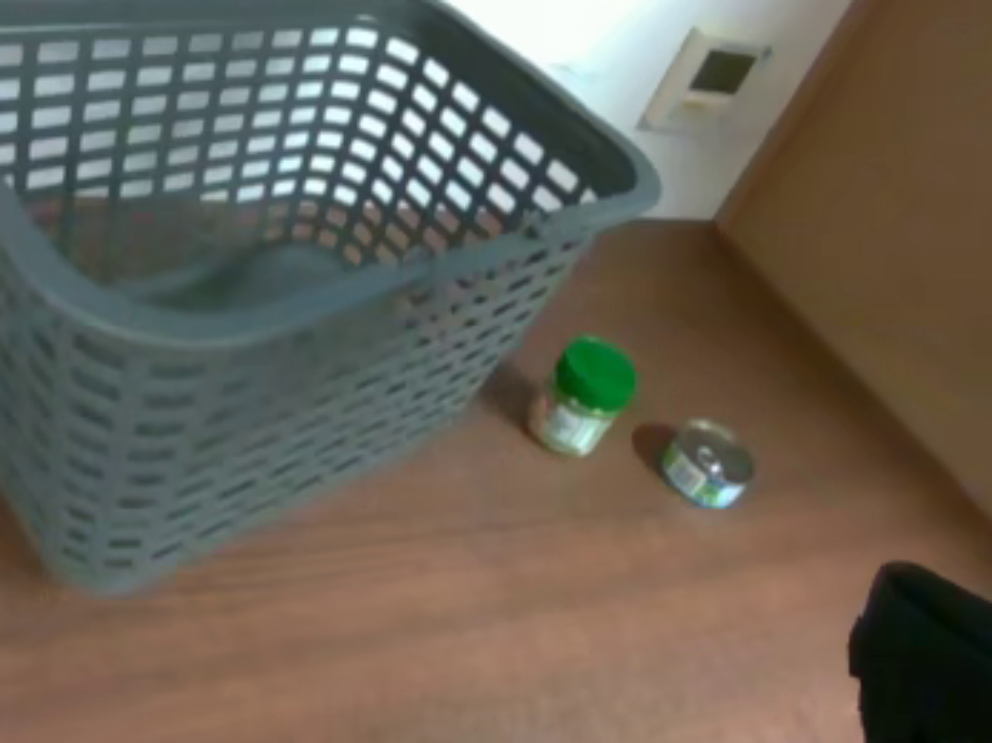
The jar located at column 587, row 392 is approximately 0.061 m in width.
The span of the tuna can located at column 707, row 464 from edge to edge is 0.072 m.
The longest visible dimension of the jar located at column 587, row 392 is 0.102 m.
Between the tuna can located at column 707, row 464 and the jar located at column 587, row 392, the distance is 0.146 m.
